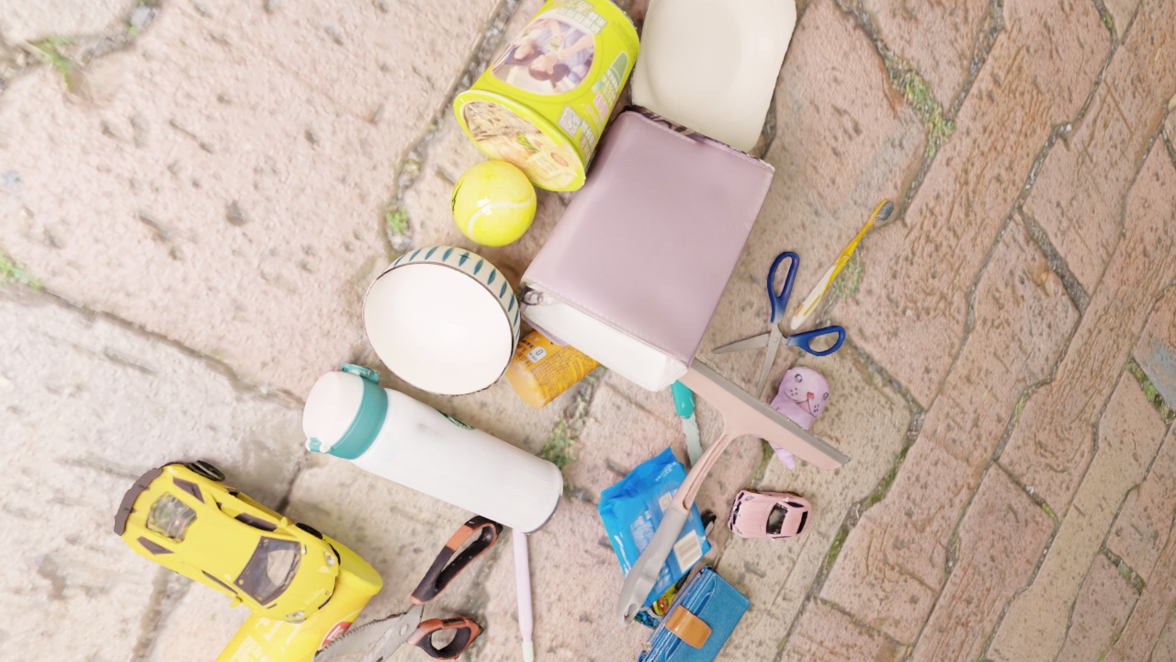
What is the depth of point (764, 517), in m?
0.94
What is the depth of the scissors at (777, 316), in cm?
89.6
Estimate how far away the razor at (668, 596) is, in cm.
90.9
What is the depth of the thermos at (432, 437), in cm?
67.8
